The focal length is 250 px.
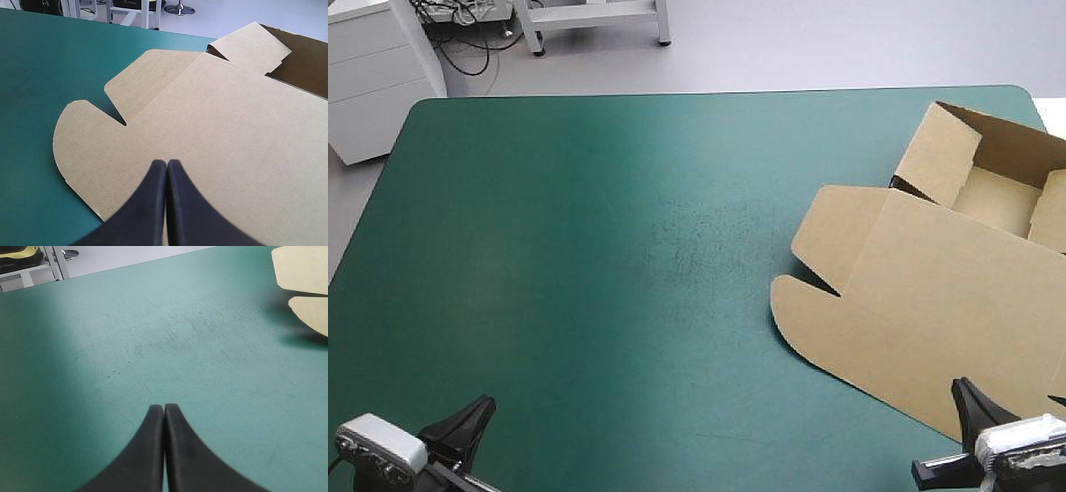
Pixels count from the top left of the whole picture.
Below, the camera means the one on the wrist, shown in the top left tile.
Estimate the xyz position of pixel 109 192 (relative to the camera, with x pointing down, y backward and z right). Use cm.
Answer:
(9.5, -29.4, -6.2)

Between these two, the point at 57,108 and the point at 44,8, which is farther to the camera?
the point at 44,8

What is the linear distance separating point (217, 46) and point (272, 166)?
218 millimetres

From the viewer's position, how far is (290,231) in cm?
24.3

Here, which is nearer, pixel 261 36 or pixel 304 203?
pixel 304 203

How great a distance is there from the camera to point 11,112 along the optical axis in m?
0.394

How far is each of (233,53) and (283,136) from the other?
17.6 centimetres

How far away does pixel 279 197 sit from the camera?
0.863ft

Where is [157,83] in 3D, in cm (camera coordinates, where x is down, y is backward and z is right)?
(-4.2, -38.5, -0.9)

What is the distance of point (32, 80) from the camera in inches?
18.27

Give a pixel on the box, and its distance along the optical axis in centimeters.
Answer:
(215, 117), 33.1 centimeters

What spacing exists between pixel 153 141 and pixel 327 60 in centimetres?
38.8

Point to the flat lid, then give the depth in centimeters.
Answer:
(154,133), 32.8 centimeters

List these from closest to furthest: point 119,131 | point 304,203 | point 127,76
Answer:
point 304,203
point 119,131
point 127,76

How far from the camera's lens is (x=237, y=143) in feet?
0.998

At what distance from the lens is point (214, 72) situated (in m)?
0.380

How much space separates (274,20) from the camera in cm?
281.6

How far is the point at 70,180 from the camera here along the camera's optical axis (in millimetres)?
308

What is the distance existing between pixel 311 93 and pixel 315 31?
2.555 m
